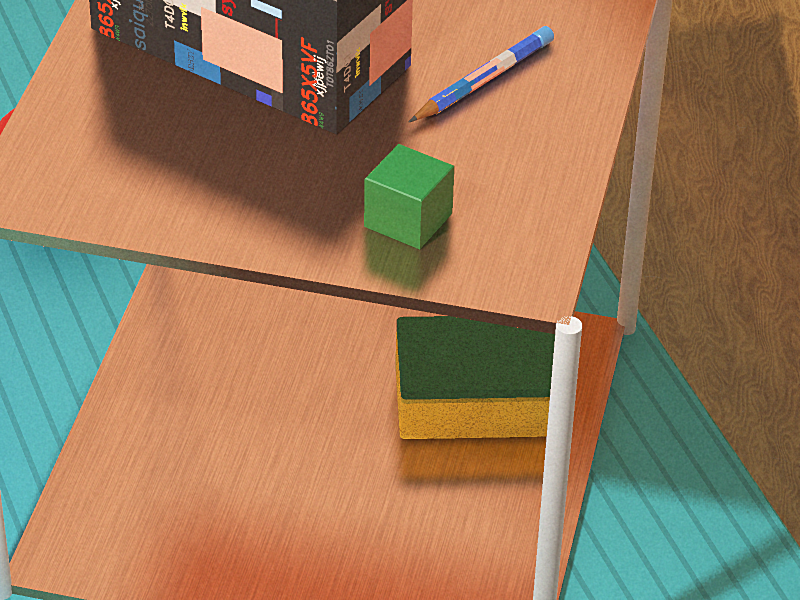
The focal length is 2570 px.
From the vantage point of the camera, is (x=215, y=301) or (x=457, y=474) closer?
(x=457, y=474)

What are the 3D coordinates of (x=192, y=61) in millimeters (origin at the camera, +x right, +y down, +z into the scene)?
(-95, -109, 1174)

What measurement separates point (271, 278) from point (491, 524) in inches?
10.50

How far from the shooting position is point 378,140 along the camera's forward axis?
45.13 inches

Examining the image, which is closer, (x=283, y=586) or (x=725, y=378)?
(x=283, y=586)

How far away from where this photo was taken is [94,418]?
4.414ft

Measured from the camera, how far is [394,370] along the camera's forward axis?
1376mm

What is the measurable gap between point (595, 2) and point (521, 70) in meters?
0.07

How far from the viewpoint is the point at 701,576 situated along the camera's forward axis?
4.205 ft

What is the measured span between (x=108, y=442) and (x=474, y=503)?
193mm

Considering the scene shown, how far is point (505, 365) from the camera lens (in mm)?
1329

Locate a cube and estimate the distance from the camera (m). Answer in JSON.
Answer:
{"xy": [408, 196], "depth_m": 1.076}

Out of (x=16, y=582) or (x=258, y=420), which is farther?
(x=258, y=420)

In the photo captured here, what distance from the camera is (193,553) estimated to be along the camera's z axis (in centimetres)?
127.7

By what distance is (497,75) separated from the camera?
1182mm

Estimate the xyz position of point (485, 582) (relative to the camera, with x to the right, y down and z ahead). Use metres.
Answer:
(0.042, 0.139, 1.267)

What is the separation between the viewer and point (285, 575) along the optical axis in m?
1.27
